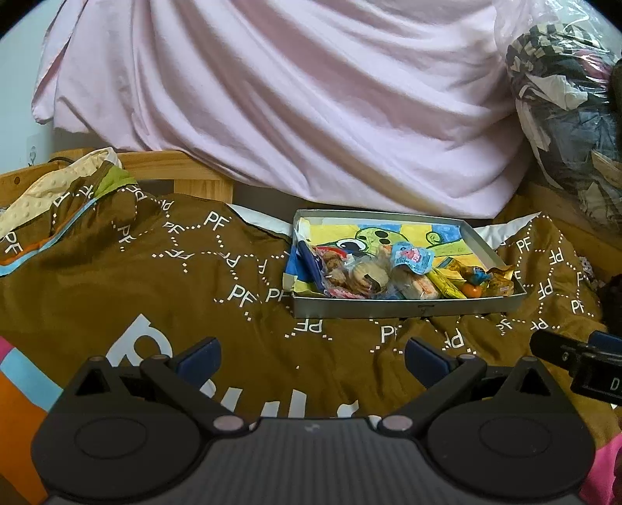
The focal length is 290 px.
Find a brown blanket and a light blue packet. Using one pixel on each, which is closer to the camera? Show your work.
Brown blanket: at (156, 272), depth ≈ 27.8 cm
Light blue packet: at (412, 258), depth ≈ 38.1 cm
Comparison: 27.8 < 38.1
Closer to the camera: brown blanket
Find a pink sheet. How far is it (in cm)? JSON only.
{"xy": [292, 97], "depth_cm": 41.7}
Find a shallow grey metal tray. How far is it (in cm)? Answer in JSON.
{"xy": [404, 308], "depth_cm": 34.1}
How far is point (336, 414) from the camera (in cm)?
22.1
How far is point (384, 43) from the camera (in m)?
0.44
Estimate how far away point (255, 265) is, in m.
0.39
